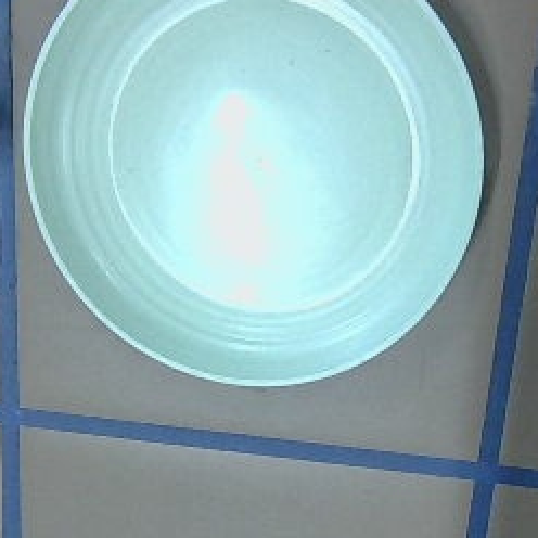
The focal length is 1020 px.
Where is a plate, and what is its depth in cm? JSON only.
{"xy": [254, 137], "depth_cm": 44.2}
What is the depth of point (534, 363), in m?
0.471
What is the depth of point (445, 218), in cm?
43.4
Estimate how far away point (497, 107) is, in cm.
43.6
